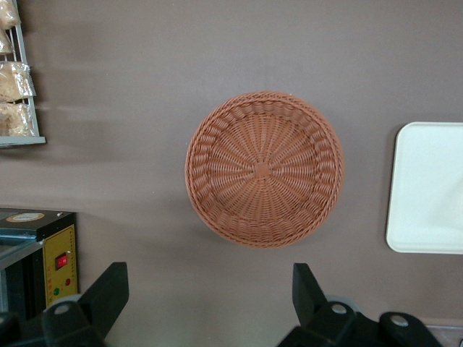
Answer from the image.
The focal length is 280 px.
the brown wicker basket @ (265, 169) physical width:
29 cm
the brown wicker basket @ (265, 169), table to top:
6 cm
